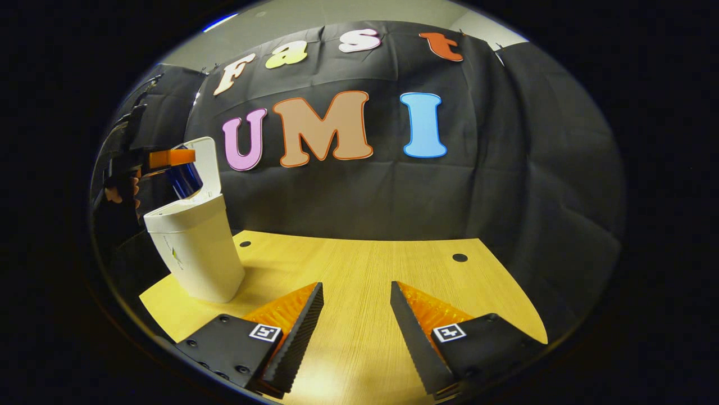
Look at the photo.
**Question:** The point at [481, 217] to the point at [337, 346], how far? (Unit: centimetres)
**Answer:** Close to 71.9cm.

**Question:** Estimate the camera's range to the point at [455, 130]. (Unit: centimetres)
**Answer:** Somewhere near 53.2cm.

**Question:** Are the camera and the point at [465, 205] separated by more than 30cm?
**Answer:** Yes

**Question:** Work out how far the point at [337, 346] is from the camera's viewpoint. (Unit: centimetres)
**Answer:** 26.4cm.

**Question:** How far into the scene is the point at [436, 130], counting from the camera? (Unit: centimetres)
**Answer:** It's about 54.6cm away.

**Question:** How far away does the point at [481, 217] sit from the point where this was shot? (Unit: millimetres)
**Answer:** Estimated at 633mm.

